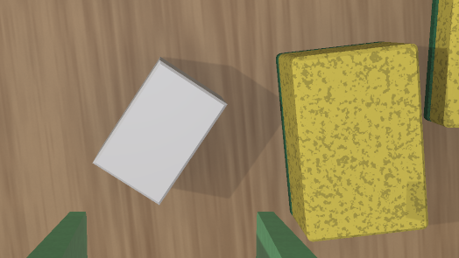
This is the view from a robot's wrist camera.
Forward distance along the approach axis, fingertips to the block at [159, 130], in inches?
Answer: 4.5
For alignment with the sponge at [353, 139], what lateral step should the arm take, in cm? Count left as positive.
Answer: -8.9
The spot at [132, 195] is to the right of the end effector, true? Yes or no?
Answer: No.
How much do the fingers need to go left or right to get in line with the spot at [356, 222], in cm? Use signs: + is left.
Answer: -9.2
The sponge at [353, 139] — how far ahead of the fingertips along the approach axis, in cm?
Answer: 10.8
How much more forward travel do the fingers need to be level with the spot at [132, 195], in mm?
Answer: 148
